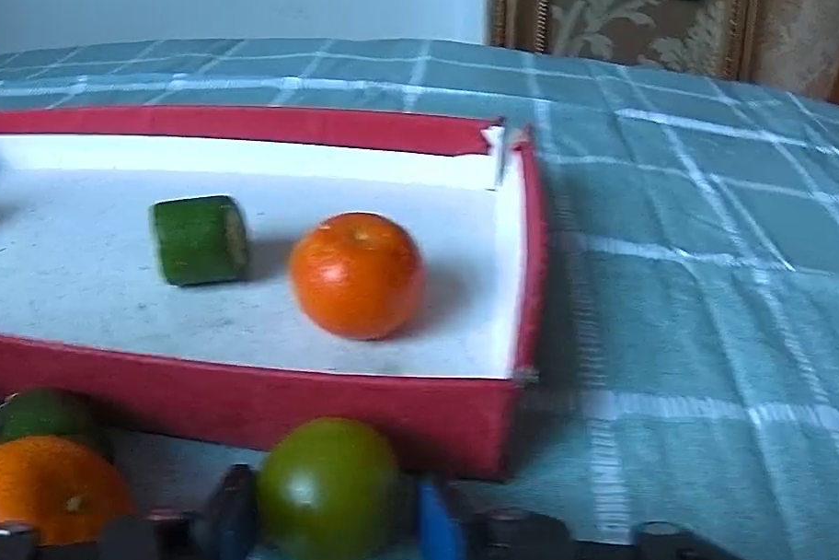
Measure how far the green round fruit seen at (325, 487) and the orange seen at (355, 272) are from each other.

My estimate is 3.7 in.

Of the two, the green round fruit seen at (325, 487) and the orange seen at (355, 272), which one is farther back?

The farther one is the orange.

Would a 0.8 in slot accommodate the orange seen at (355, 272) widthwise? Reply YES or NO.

NO

